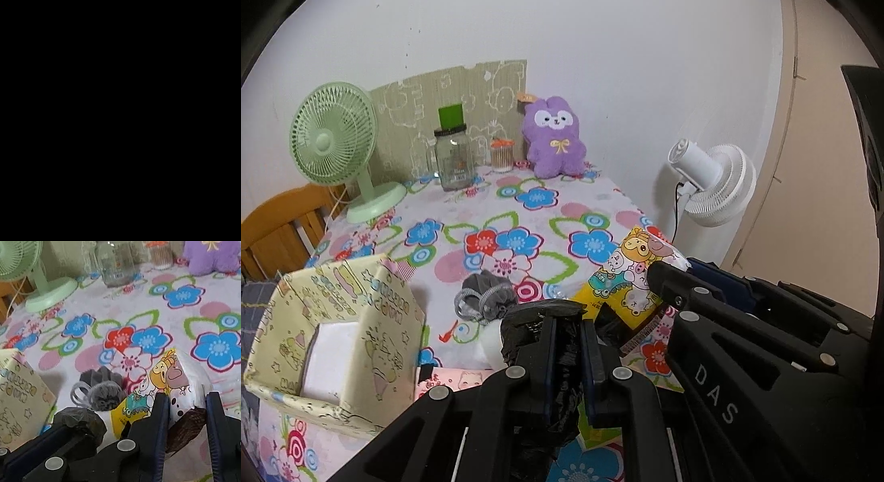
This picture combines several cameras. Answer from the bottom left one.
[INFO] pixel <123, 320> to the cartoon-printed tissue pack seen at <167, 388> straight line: 32.4cm
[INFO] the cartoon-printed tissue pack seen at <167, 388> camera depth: 12.6cm
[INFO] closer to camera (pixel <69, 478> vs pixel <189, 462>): Pixel <69, 478>
